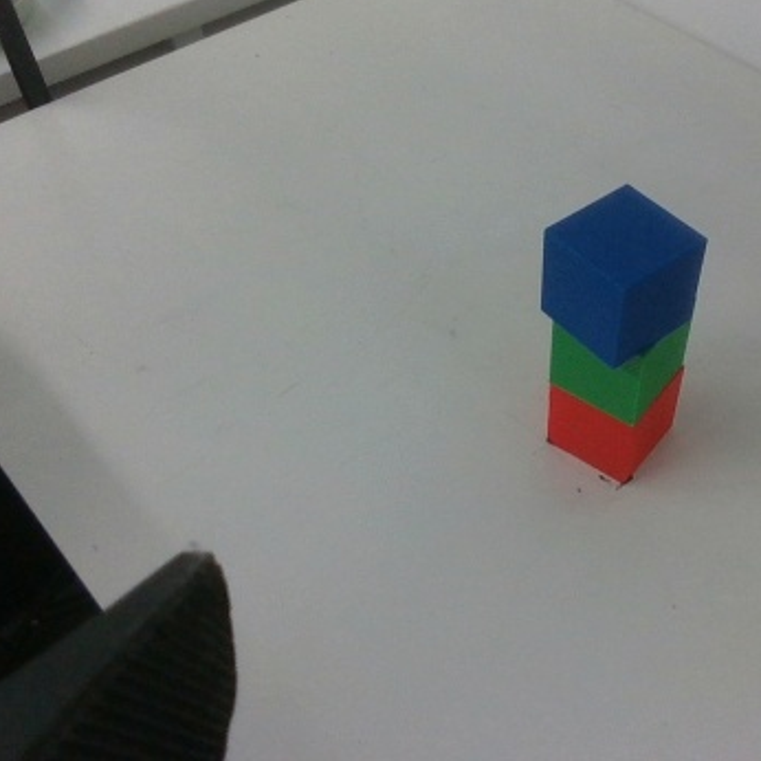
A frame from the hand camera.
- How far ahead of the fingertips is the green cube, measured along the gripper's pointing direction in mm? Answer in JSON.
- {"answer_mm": 336}
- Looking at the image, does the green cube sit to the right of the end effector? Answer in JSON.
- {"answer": true}
